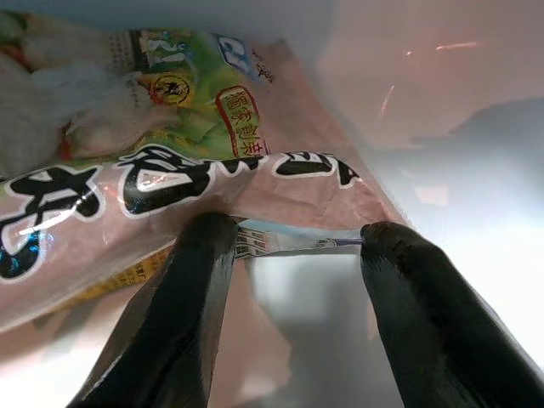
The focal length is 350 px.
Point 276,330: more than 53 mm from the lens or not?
yes
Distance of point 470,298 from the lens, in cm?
Maybe 6.3 cm.
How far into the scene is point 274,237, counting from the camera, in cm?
The camera is 10.7 cm from point 274,237.
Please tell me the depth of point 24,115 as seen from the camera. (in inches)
4.4 in or so.
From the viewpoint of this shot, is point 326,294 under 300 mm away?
yes
